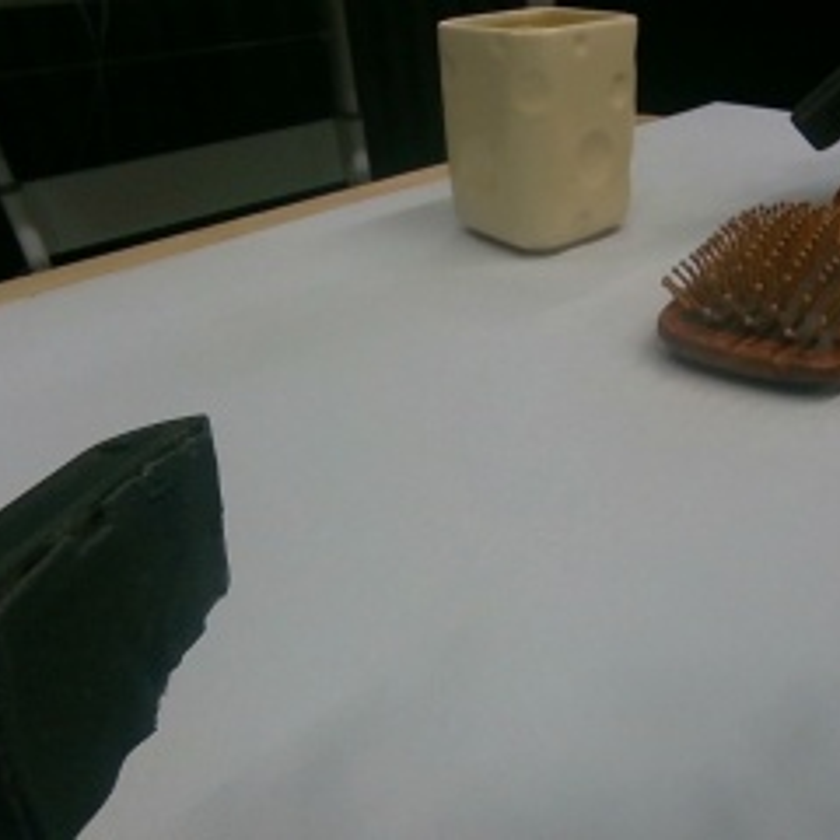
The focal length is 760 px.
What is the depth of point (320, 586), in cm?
21.2
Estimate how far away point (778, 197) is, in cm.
48.0
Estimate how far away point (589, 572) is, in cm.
21.3
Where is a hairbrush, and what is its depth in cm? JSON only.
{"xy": [789, 285], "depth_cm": 29.9}
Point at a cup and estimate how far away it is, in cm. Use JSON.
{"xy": [537, 61], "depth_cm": 35.3}
